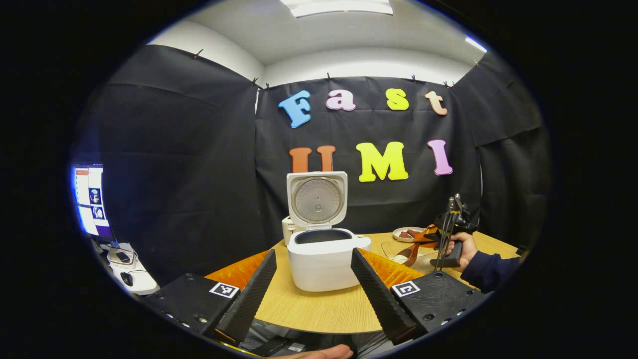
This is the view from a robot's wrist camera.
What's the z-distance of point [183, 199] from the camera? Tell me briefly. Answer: Around 0.590 metres.
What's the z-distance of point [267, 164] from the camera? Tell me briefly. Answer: Around 1.043 metres.
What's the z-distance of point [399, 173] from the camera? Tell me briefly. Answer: Around 0.943 metres.
